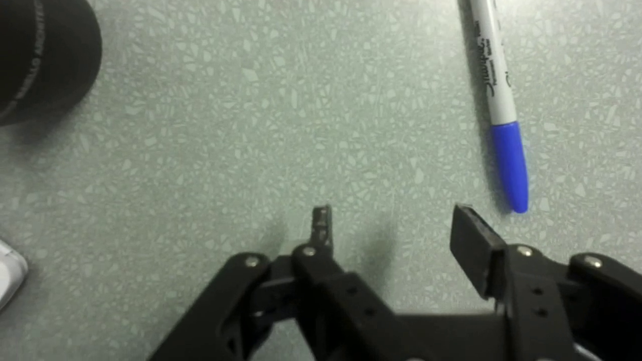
Seen from the camera, the point at [532, 41] lies at a depth of 19 cm.
Given the point at [384, 286] and the point at [330, 21], the farther one from the lens is the point at [384, 286].
Relative to the camera, the point at [123, 85] sits at a depth of 19 cm.
The point at [103, 21] has a depth from the camera of 18 cm.
